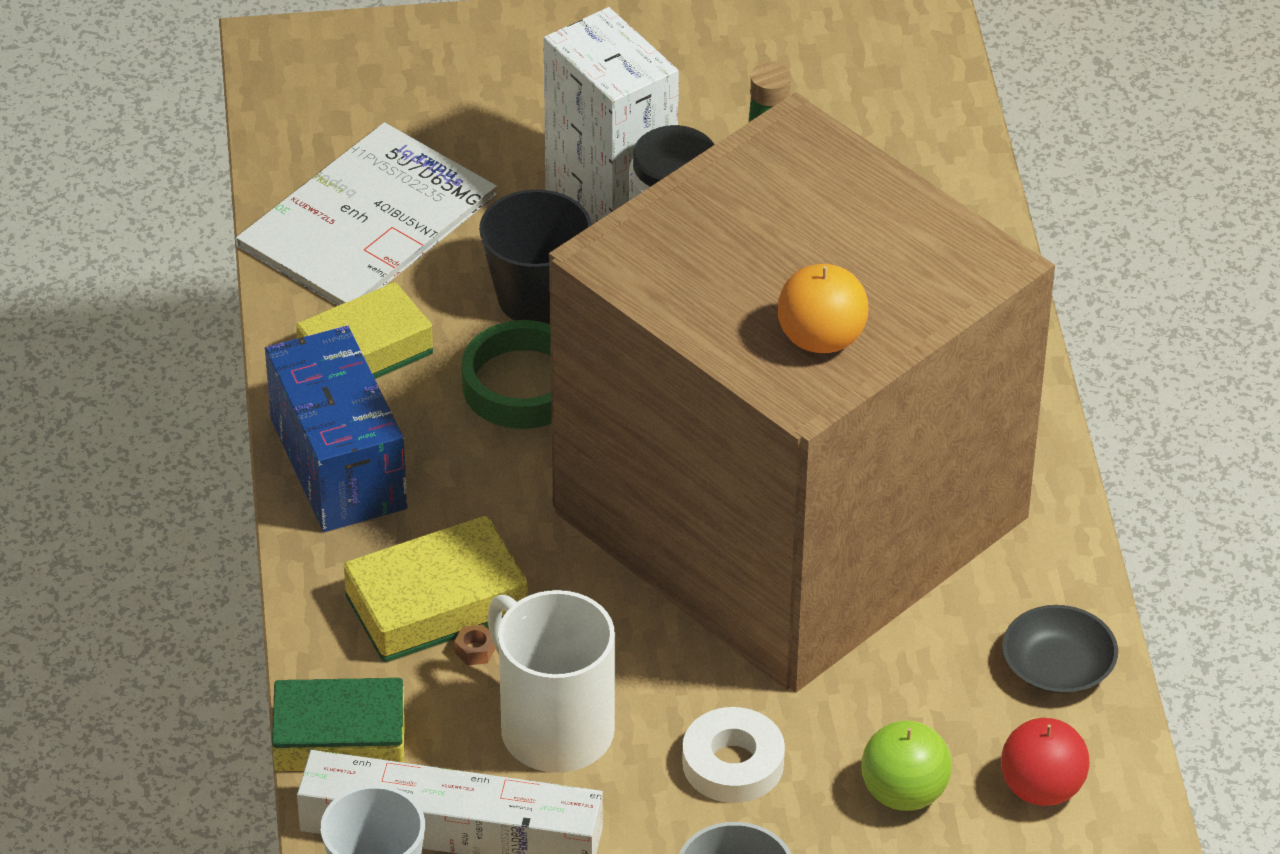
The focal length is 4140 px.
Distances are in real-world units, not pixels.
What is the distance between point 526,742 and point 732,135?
464mm

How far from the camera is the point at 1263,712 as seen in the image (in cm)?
386.8

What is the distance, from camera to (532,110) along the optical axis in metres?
3.393

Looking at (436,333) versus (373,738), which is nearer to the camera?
(373,738)

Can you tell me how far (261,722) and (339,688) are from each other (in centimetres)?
95.1

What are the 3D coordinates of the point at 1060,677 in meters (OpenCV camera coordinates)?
(0.301, 0.179, 2.965)

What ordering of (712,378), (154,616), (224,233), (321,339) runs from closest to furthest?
(712,378), (321,339), (154,616), (224,233)

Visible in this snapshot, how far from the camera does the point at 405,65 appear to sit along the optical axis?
3.432m

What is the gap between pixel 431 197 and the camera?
10.843 feet

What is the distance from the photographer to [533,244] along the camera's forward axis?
10.635 ft

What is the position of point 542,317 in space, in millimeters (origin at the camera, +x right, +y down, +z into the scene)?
(-76, -85, 3210)

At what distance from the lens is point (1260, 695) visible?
388.2cm

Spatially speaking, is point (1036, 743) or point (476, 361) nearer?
point (1036, 743)

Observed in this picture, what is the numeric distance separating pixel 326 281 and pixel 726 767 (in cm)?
58.3

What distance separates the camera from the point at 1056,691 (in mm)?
2936

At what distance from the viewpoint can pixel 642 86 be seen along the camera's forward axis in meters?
3.171

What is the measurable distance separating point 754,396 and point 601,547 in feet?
0.966
